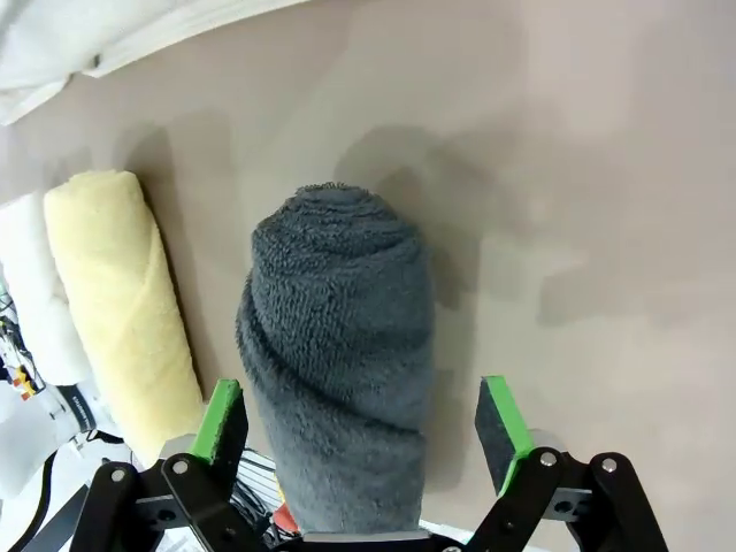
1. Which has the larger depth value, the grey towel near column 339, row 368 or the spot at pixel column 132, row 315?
The spot at pixel column 132, row 315
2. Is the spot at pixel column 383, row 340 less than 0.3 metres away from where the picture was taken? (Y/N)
Y
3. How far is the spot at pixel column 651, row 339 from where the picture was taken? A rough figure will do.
15 centimetres
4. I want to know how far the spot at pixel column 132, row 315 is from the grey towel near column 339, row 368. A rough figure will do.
17 centimetres
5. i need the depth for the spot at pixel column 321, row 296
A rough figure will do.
13 centimetres
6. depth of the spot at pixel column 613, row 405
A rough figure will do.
17 centimetres
